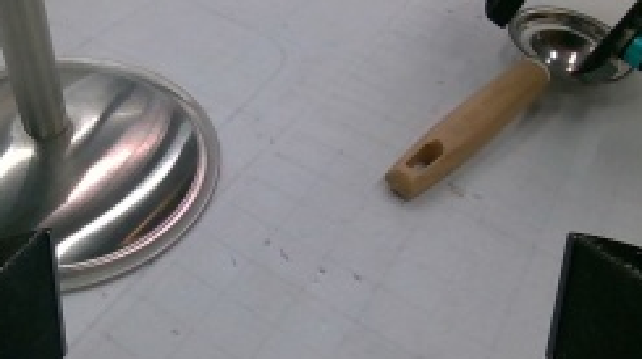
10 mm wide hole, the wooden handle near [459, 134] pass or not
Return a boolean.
False
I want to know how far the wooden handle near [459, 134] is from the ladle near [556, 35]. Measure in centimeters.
~13.6 cm
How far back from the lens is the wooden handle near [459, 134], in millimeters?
~264 mm
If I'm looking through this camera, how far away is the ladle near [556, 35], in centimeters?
~33.9 cm
